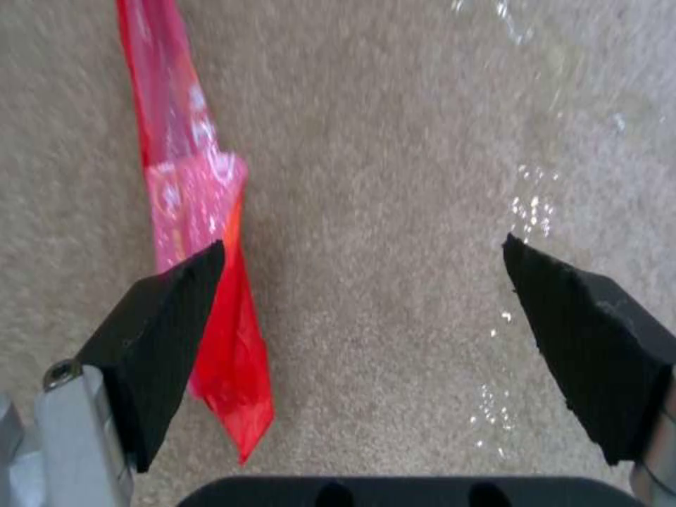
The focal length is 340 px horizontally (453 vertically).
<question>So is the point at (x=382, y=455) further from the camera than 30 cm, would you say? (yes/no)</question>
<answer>no</answer>
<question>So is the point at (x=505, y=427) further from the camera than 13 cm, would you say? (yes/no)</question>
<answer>yes</answer>
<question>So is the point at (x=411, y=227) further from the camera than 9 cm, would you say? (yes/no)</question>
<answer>yes</answer>
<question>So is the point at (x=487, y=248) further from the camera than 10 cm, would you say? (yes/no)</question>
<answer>yes</answer>
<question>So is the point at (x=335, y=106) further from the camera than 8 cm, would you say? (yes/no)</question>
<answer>yes</answer>
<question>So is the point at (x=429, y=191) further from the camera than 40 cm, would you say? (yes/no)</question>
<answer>no</answer>
